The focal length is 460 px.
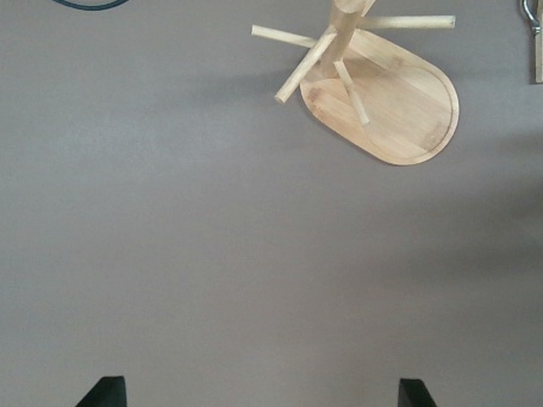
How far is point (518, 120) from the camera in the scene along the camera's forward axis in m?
0.607

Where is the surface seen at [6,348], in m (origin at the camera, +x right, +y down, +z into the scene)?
(-0.395, 0.217, 0.689)

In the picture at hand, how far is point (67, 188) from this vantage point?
2.159 ft

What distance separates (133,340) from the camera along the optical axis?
0.674 meters

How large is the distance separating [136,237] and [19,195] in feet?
0.572

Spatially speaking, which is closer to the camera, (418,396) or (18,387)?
(418,396)

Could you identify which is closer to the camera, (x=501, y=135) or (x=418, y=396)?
(x=418, y=396)

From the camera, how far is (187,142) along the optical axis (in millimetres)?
641

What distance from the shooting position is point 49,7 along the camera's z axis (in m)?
0.637

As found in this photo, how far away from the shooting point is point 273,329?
2.160 ft

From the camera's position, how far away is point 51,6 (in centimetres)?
63.6

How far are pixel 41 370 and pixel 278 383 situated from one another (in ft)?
1.170

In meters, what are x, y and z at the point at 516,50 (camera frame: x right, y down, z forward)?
(0.320, -0.200, 0.599)

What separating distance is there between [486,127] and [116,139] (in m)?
0.502

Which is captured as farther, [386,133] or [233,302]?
[233,302]

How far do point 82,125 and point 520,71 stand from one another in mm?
592

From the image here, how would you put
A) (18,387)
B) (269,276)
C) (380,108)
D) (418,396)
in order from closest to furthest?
(418,396), (380,108), (269,276), (18,387)

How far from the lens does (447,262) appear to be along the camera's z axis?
2.073ft

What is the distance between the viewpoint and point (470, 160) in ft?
2.023

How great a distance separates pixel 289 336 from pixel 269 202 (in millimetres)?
195

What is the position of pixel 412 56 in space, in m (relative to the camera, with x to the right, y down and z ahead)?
(0.183, -0.189, 0.599)

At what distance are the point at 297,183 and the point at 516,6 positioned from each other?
364 millimetres

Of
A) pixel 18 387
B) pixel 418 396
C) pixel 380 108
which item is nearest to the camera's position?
pixel 418 396
